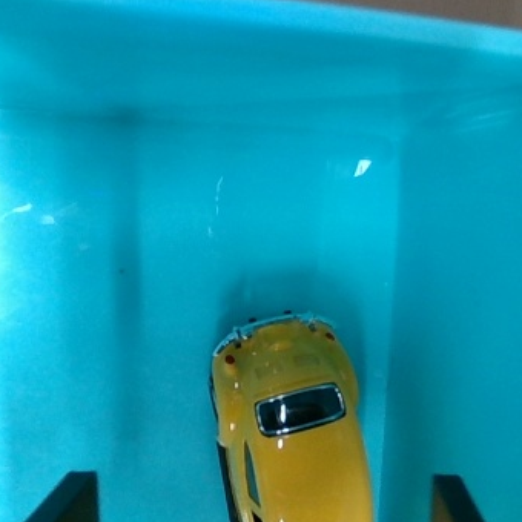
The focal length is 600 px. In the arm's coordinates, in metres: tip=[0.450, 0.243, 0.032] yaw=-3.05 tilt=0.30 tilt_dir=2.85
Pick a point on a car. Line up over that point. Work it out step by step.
Car: at (292, 488)
Where the gripper would land: (260, 473)
Gap right in the picture ≈ 0.010 m
Gap up in the picture ≈ -0.006 m
Picture right, in the arm's axes = (cos(yaw), sin(yaw)) = (cos(-3.05), sin(-3.05)) = (-0.996, -0.091)
Picture up, in the arm's axes = (-sin(yaw), cos(yaw)) = (0.091, -0.996)
Move = gap right * picture right + gap up * picture up = 0.010 * (-0.996, -0.091) + (-0.006) * (0.091, -0.996) = (-0.011, 0.005) m
Goal = tip + move = (0.450, 0.243) + (-0.011, 0.005) = (0.439, 0.248) m
Length of the move = sqrt((-0.011)^2 + 0.005^2) = 0.012 m
Lined up already (within 0.02 m)? 0.012 < 0.02, so yes
